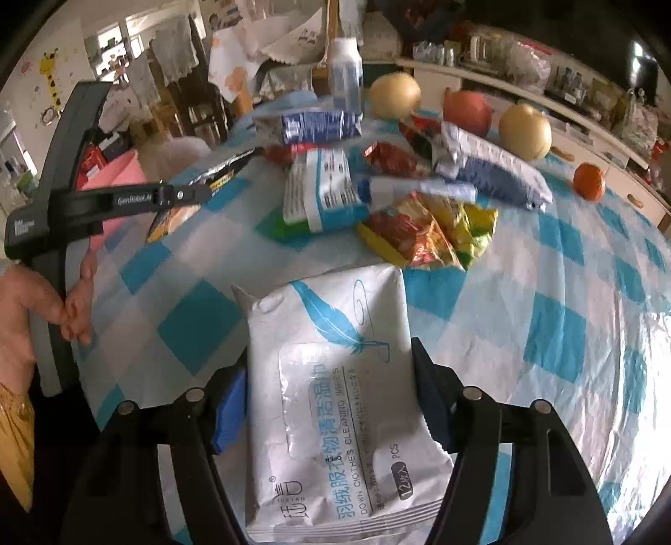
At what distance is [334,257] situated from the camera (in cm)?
17.9

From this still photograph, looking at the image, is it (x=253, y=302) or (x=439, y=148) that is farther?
(x=439, y=148)

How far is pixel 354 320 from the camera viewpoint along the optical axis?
0.357 feet

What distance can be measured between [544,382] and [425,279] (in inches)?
4.15

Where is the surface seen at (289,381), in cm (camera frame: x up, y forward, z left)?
(-4.1, 9.6, 1.9)

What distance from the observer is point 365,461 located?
3.16 inches

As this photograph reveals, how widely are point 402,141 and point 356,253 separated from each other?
19.5 centimetres

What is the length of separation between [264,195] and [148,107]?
1785mm

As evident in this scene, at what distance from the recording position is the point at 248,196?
235 millimetres

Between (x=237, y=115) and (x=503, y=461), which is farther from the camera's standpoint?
(x=237, y=115)

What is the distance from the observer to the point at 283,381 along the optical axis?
3.74 inches

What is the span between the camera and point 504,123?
24.4 cm

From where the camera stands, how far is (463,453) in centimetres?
4.8

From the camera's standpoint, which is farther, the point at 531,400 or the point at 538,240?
the point at 538,240

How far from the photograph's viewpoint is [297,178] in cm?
19.7

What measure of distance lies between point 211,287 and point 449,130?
0.244m

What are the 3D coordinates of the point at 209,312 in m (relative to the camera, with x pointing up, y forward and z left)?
(-0.024, 0.160, 0.087)

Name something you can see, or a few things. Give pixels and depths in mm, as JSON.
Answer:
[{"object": "white wipes packet", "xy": [336, 398], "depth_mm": 95}]
